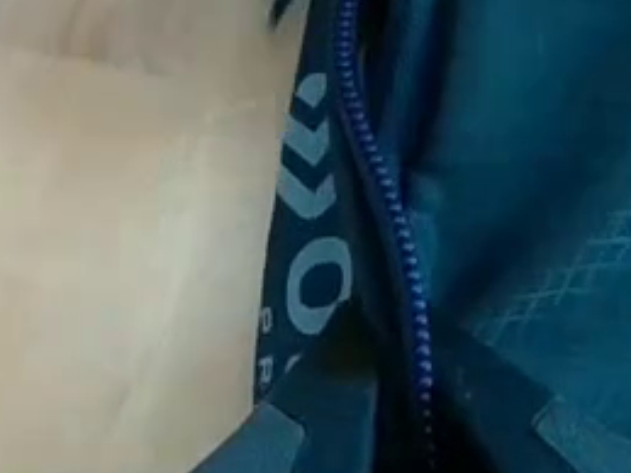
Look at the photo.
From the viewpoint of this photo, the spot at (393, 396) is 8.7 cm away.
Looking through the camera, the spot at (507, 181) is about 12.5 cm away.
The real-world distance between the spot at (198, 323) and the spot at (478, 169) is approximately 7.0 cm.
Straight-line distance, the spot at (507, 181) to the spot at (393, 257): 4.0 cm.
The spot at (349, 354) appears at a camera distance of 8.7 cm.
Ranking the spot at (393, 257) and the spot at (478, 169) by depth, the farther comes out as the spot at (478, 169).
